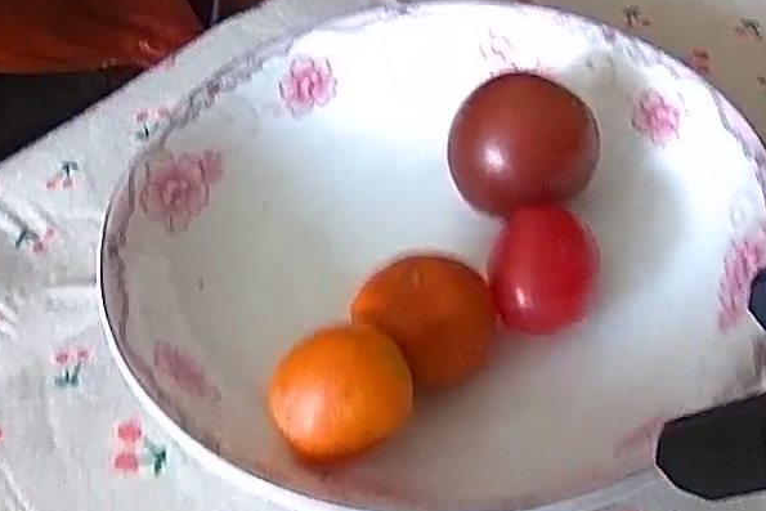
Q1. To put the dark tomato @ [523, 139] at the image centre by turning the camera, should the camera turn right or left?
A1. Right

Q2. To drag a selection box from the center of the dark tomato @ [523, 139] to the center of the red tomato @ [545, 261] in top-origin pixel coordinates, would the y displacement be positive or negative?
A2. Positive

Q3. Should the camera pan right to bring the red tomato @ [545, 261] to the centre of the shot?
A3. Yes

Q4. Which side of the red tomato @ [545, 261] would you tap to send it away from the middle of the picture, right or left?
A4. Left

